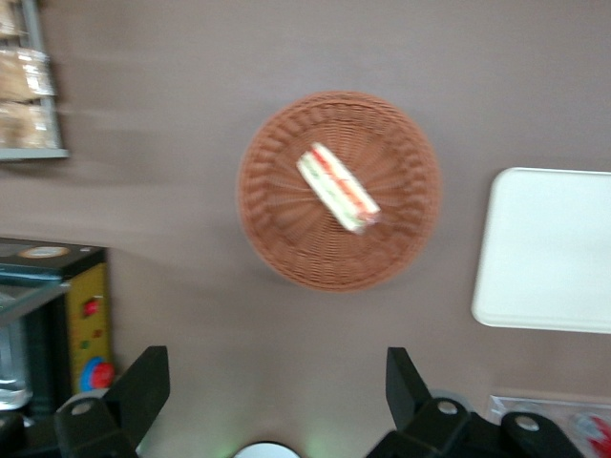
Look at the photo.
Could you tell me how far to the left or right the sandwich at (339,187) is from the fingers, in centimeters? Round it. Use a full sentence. Laterally, the sandwich at (339,187) lies away from the gripper tips by 6 centimeters right.
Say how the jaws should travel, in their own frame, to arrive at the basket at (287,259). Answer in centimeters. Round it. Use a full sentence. Measured from the fingertips in the end effector's frame, the basket at (287,259) lies 2 centimeters left, 6 centimeters down and 42 centimeters forward.
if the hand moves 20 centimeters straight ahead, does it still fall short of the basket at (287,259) yes
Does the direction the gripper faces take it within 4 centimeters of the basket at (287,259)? no
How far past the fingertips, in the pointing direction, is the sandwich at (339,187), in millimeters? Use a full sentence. Measured along the approach axis, the fingertips are short of the sandwich at (339,187) by 349 millimeters.
